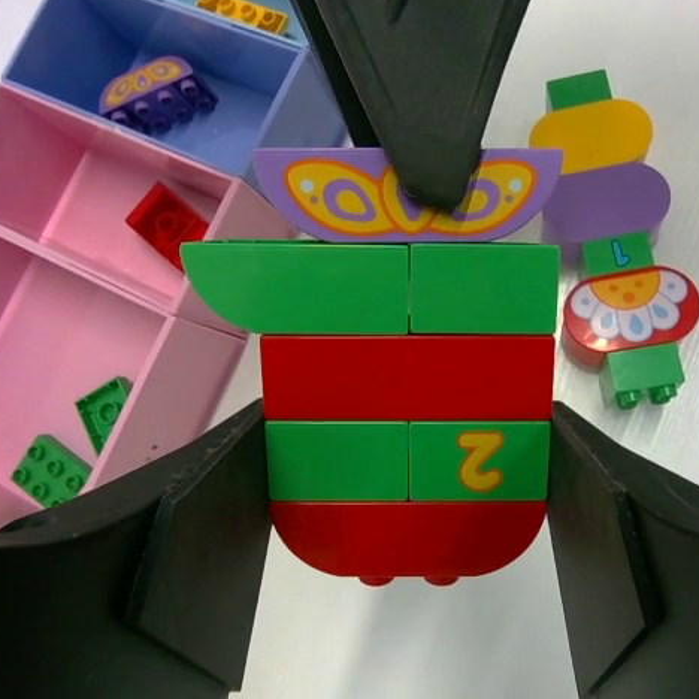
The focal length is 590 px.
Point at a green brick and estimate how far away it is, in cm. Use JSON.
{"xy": [469, 287], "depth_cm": 12.3}
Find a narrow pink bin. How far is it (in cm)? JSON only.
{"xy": [48, 176], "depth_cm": 37.0}
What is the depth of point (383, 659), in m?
0.308
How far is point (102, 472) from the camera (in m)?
0.273
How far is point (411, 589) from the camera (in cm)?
31.2
